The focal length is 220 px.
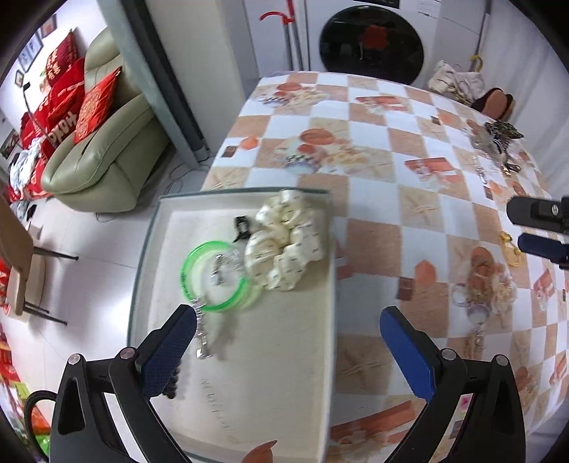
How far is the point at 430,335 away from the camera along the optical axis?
0.18 meters

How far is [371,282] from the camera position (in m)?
0.21

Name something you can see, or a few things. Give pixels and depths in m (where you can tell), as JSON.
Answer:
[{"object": "pendant", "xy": [478, 339]}, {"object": "cream dotted scrunchie", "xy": [288, 249], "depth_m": 0.196}, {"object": "grey tray", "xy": [331, 271], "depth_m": 0.193}, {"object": "green bangle", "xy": [189, 285]}, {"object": "chair", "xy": [21, 256]}, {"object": "black beaded barrette", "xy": [171, 386]}]

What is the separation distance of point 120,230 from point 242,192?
1145 mm

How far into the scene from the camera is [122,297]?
82.1 cm

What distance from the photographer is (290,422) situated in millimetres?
160

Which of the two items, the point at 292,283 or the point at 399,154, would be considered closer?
the point at 292,283

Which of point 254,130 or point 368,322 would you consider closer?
point 368,322

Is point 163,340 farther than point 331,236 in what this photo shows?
No

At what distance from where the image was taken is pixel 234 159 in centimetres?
29.8

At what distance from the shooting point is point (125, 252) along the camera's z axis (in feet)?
2.99

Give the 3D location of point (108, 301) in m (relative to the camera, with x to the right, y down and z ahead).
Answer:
(-0.908, 0.298, 0.815)

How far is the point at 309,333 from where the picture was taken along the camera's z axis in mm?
197

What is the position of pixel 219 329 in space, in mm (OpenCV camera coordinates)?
(-69, 87, 203)

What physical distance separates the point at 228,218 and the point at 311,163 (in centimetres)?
13.3

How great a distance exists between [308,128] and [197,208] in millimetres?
209

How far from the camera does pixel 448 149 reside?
279 mm

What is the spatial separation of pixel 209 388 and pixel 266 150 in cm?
31.1
